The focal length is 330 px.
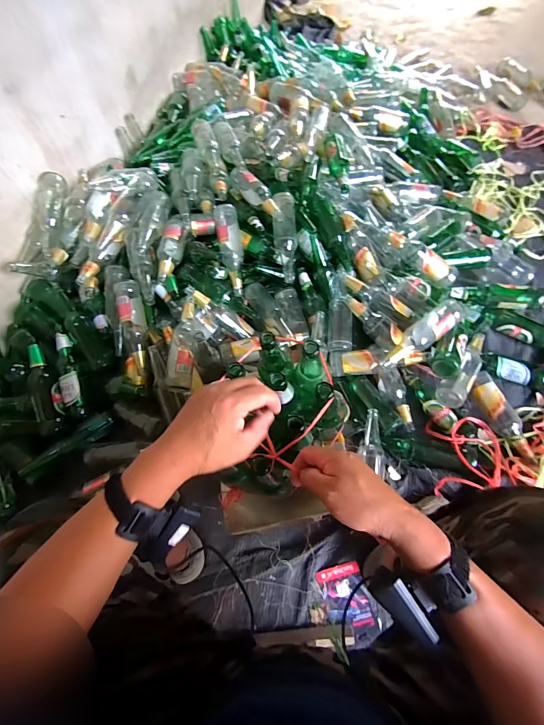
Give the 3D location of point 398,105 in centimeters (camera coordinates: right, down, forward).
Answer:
(49.0, -99.1, 127.2)

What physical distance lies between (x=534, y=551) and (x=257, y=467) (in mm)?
309

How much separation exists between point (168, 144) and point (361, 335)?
3.109ft

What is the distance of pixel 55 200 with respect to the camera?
0.990 m

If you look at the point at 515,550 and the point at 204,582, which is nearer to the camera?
the point at 515,550

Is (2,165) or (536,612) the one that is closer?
(536,612)

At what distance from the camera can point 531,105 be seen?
4.771 feet

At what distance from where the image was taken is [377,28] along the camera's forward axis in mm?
1892

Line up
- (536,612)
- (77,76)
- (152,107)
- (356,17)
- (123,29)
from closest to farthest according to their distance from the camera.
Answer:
(536,612)
(77,76)
(123,29)
(152,107)
(356,17)

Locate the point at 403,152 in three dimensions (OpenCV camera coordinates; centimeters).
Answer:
(48.4, -77.3, 121.0)

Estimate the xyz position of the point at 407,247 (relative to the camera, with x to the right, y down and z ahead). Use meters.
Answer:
(0.395, -0.336, 0.960)

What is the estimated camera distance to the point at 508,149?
137.5 centimetres

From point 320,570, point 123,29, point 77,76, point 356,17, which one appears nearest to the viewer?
point 320,570

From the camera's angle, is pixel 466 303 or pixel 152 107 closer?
pixel 466 303

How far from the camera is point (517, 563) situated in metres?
0.342

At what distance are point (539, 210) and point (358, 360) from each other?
97.3 cm

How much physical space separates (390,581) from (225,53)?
2052 millimetres

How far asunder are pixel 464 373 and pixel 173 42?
1.707 meters

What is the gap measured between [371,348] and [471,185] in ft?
2.697

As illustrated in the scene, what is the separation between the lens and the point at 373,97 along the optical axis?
128.2cm

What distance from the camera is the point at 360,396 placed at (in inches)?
36.70

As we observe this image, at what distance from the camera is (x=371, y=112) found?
4.005 feet

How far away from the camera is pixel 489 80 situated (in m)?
1.510
